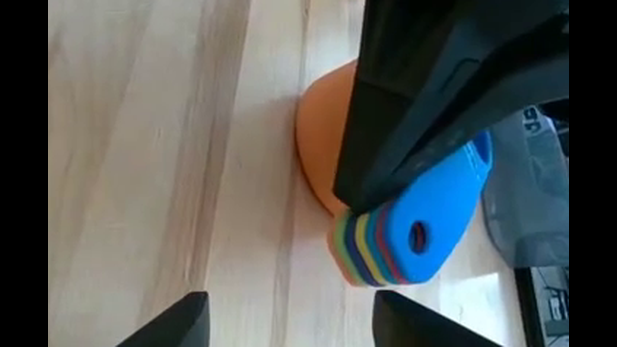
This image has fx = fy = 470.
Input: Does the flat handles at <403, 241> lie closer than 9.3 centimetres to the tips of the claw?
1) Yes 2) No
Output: 1
